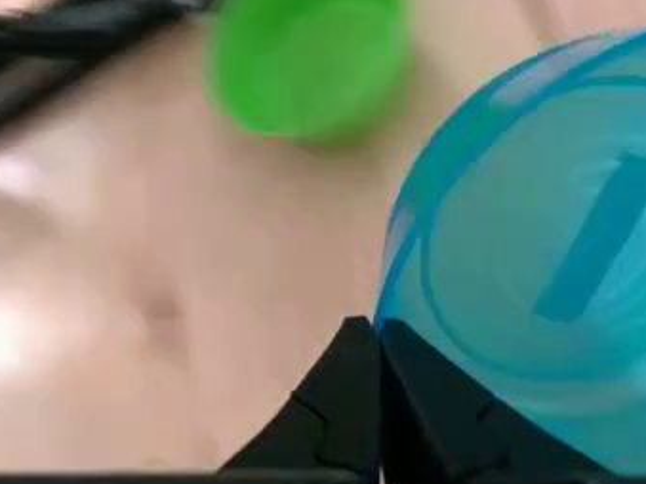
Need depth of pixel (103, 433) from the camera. 36cm
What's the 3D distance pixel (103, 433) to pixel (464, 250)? 30cm
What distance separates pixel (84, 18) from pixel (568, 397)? 41cm
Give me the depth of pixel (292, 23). 38cm
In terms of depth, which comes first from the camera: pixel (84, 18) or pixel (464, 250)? pixel (464, 250)
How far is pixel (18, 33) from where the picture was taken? 41cm
